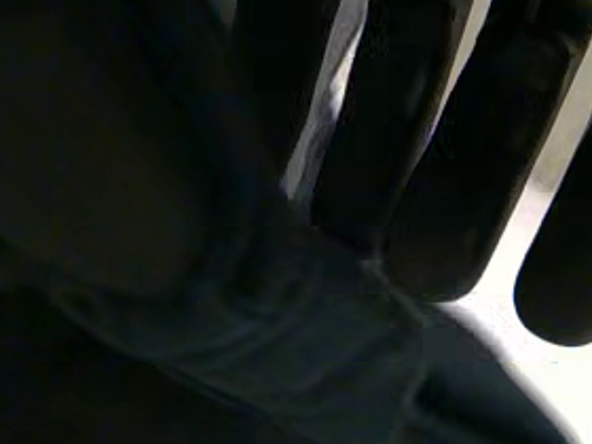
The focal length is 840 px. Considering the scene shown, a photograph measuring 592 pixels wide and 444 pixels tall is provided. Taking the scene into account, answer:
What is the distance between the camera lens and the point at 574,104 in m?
0.721

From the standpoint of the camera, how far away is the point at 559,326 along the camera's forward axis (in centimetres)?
11.7

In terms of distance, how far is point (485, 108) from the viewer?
0.128 meters

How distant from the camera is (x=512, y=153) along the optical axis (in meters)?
0.127

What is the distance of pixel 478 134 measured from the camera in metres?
0.127
